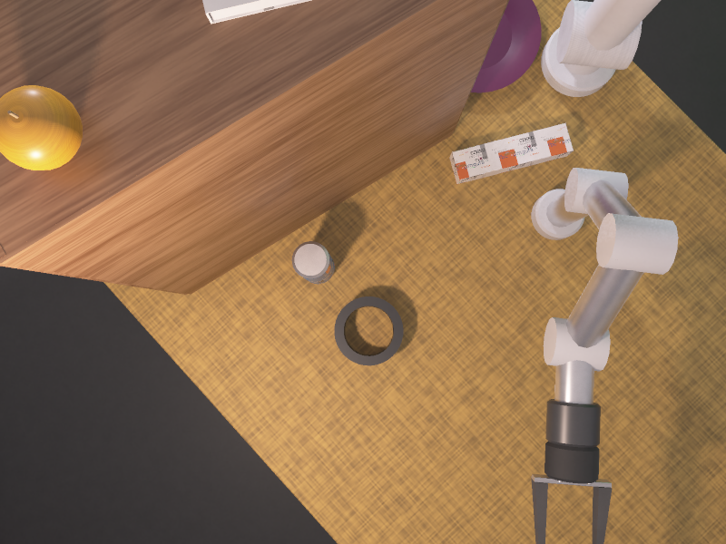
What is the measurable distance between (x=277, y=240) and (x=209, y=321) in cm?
16.8

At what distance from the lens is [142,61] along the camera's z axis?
53.3 cm

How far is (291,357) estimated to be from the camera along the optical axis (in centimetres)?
105.6

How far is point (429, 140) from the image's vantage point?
1.022 m

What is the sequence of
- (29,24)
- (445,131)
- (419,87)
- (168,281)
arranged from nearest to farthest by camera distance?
1. (29,24)
2. (419,87)
3. (168,281)
4. (445,131)

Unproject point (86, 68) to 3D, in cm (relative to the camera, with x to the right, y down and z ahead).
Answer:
(-22.1, -16.3, 53.3)

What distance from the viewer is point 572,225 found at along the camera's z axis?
103.0cm

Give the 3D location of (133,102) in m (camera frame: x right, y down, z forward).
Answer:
(-0.182, -0.135, 0.530)

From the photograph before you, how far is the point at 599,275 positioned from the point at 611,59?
396 mm

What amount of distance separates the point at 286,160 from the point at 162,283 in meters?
0.299

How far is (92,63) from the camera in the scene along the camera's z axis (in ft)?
1.750

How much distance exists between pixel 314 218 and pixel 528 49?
439mm

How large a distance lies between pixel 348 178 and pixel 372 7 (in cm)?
41.4

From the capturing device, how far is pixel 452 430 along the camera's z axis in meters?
1.043

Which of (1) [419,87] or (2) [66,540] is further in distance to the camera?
(2) [66,540]

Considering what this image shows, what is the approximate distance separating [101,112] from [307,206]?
44.6cm

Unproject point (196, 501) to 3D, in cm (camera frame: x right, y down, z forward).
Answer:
(-41.3, 57.0, 165.3)

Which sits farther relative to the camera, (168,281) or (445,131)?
(445,131)

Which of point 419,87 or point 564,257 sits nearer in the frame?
point 419,87

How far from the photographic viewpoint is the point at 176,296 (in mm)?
1067

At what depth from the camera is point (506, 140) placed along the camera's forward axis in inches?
40.95

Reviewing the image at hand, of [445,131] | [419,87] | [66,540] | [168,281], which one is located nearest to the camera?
[419,87]

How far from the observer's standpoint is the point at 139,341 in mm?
1686
